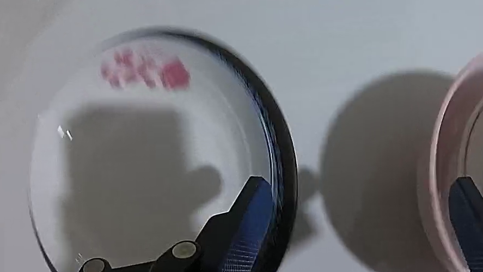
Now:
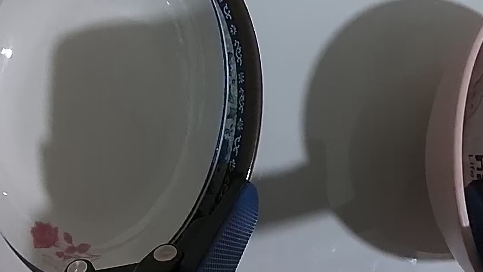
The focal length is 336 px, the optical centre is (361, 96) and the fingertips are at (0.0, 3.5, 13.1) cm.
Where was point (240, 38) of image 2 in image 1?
[273, 120]
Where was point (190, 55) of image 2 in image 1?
[234, 138]
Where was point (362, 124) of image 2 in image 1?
[366, 181]
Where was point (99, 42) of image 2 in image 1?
[150, 127]
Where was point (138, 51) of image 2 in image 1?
[186, 133]
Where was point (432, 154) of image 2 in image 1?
[422, 204]
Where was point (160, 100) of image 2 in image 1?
[210, 171]
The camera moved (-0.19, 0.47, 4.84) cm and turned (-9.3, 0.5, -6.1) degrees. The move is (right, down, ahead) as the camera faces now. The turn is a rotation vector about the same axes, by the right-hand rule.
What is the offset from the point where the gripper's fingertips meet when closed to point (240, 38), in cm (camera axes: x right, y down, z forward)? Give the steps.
In image 1: (273, 120)
Lens distortion: too large to triangulate
Estimated depth ≈ 13.6 cm
Right of the camera ≈ -5.1 cm
Down from the camera ≈ -2.5 cm
Offset = (right, down, depth) - fingertips = (-5.1, -2.5, 13.6) - (0.0, 3.5, 13.1) = (-5.1, -6.0, 0.5) cm
Between the fingers? no
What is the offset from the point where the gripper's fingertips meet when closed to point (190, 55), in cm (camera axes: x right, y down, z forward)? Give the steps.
In image 1: (234, 138)
Lens distortion: too large to triangulate
Estimated depth ≈ 14.7 cm
Right of the camera ≈ -8.2 cm
Down from the camera ≈ -2.0 cm
Offset = (right, down, depth) - fingertips = (-8.2, -2.0, 14.7) - (0.0, 3.5, 13.1) = (-8.2, -5.5, 1.6) cm
Between the fingers? no
